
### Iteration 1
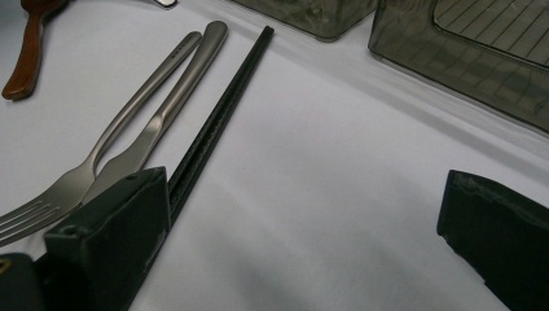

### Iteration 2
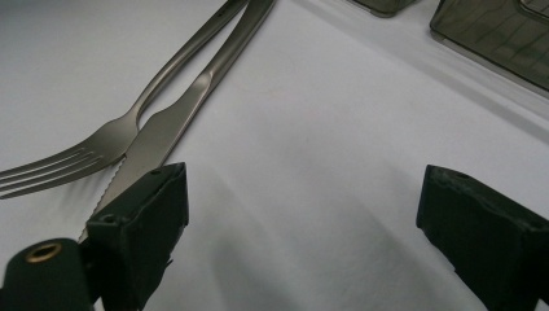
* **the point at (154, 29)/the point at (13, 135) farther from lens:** The point at (154, 29)
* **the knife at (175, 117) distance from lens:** 14.0cm
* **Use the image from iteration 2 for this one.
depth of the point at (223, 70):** 16.2cm
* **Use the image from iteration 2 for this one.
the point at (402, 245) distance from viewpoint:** 10.7cm
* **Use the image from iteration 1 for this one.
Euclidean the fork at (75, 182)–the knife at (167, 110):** 6.1cm
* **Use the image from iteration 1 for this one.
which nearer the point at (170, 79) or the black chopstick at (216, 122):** The black chopstick at (216, 122)
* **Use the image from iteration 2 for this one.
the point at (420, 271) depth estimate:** 10.2cm
